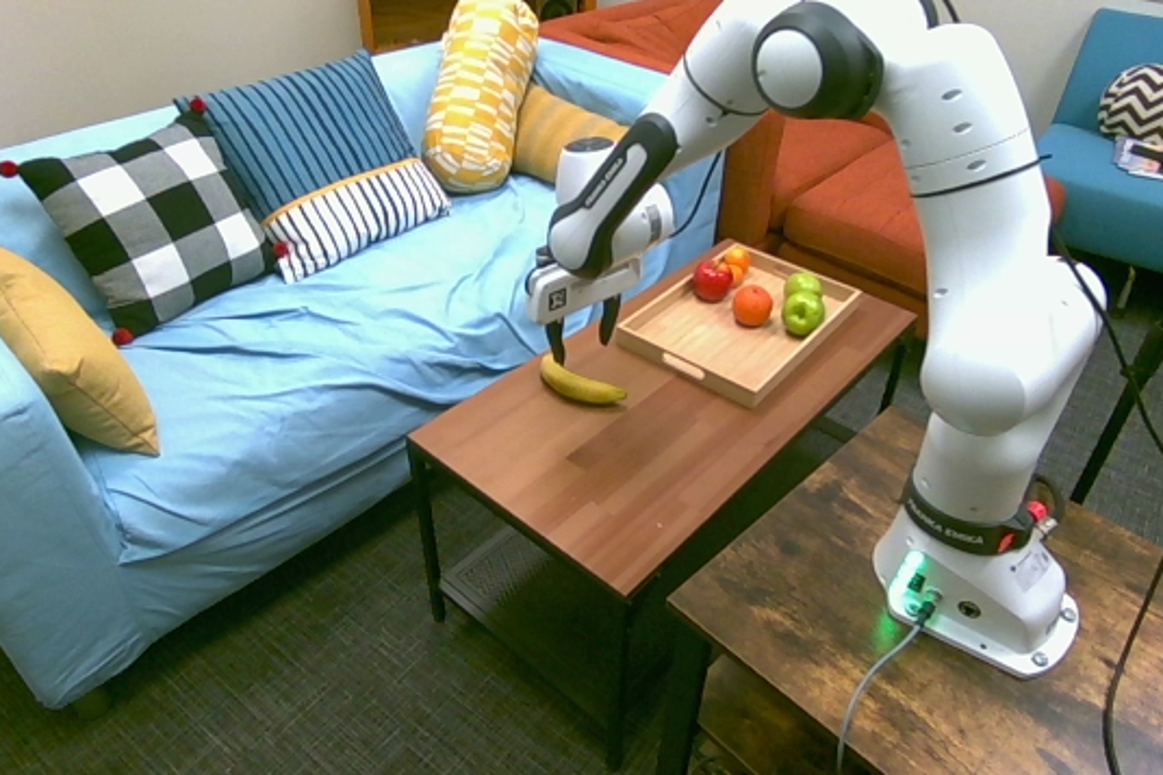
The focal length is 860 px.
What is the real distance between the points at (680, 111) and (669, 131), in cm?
2.3
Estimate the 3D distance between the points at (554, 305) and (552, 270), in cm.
5.1
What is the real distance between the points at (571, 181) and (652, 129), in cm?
22.4
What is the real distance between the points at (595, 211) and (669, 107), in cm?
15.5
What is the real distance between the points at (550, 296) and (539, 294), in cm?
2.0
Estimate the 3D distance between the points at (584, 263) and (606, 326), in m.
0.299
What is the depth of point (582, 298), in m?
1.268
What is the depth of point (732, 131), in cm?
94.3
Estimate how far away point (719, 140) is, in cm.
94.9
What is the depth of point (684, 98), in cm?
92.6
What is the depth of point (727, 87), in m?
0.895
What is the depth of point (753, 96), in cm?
90.4
